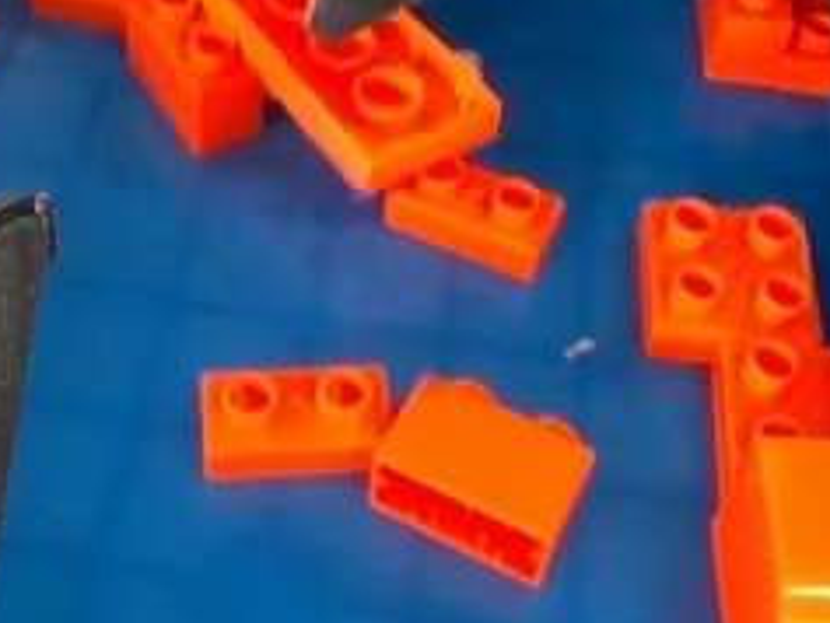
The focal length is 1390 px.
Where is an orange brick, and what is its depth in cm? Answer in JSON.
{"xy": [302, 421], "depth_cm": 22.5}
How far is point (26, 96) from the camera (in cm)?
28.3
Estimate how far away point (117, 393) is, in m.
0.236
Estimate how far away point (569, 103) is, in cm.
28.7
